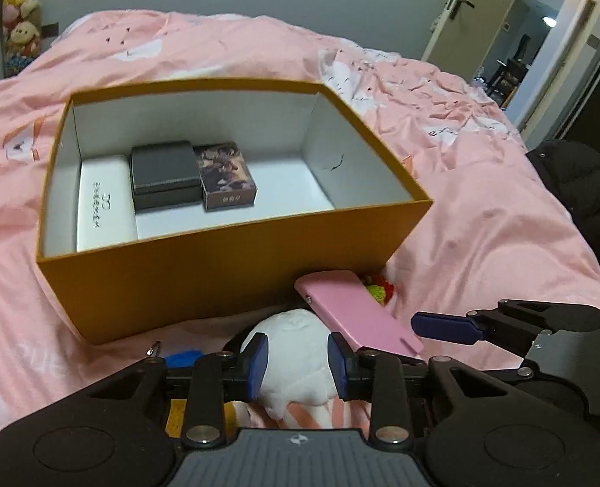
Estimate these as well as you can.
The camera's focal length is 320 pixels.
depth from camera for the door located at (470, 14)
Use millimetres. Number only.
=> 1458
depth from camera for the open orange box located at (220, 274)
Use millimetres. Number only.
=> 208
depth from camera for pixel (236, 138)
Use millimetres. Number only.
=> 379
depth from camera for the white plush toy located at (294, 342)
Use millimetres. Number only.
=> 215
